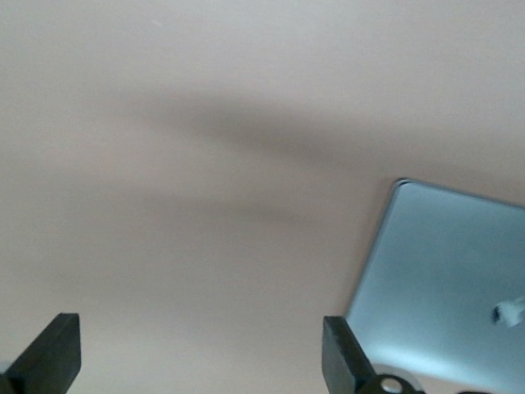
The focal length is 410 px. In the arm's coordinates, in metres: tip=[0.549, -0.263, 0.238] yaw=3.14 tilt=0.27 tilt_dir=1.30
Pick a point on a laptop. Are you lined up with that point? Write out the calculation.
Laptop: at (458, 300)
Spot straight below the gripper: (236, 146)
Error right in the picture ≈ 0.228 m
Error up in the picture ≈ -0.163 m
Picture right, in the arm's axes = (cos(yaw), sin(yaw)) = (cos(3.14), sin(3.14)) = (-1.000, 0.002)
Picture up, in the arm's axes = (-sin(yaw), cos(yaw)) = (-0.002, -1.000)
Move = error right × picture right + error up × picture up = 0.228 × (-1.000, 0.002) + (-0.163) × (-0.002, -1.000) = (-0.228, 0.163) m
Target = tip + move = (0.549, -0.263) + (-0.228, 0.163) = (0.321, -0.100) m
Distance to move = √((-0.228)² + 0.163²) = 0.280 m
Lined up (within 0.02 m)? 0.280 ≥ 0.02, so no
